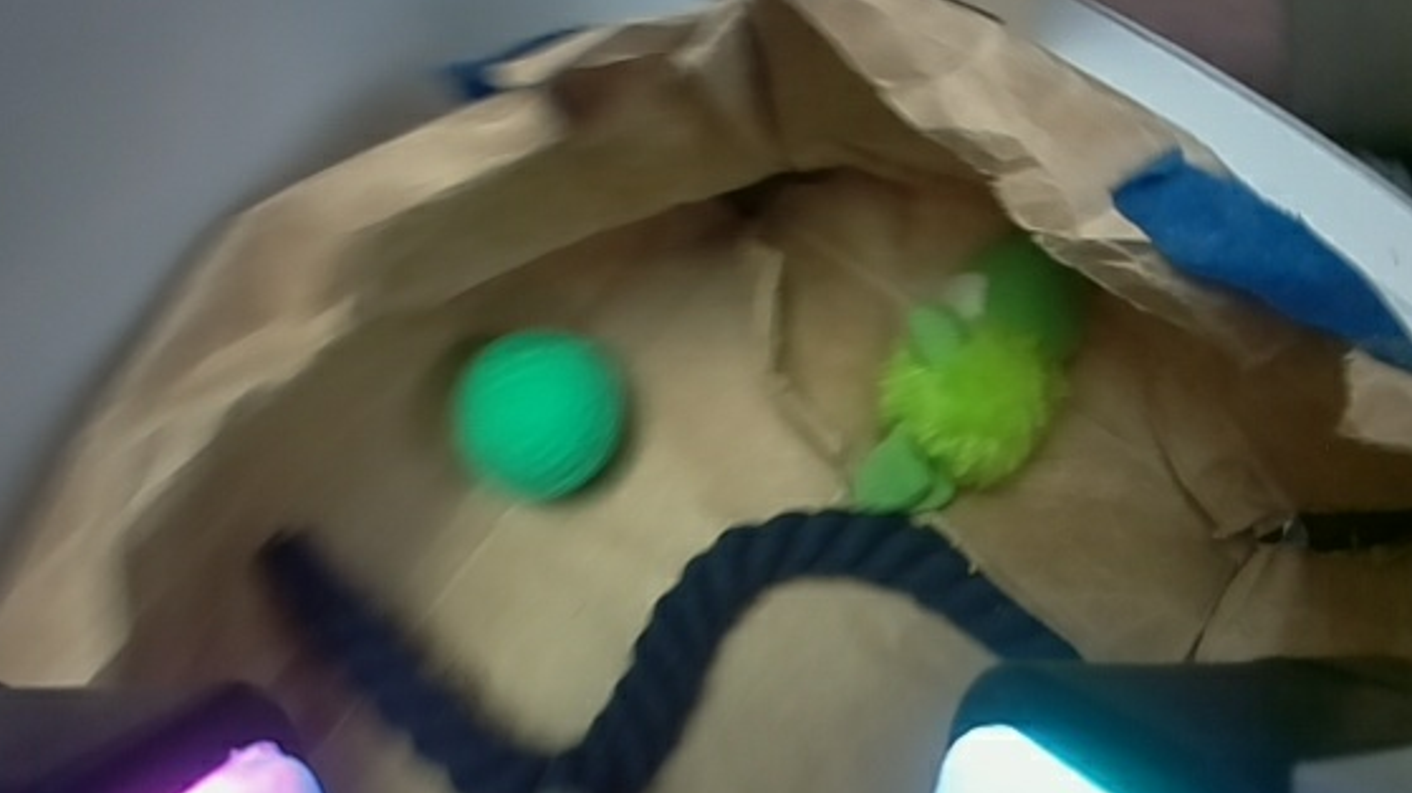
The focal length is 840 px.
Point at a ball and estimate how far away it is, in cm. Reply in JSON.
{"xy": [539, 412], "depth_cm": 19.1}
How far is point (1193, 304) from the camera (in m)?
0.119
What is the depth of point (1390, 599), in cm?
18.1
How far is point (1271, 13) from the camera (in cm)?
37.1
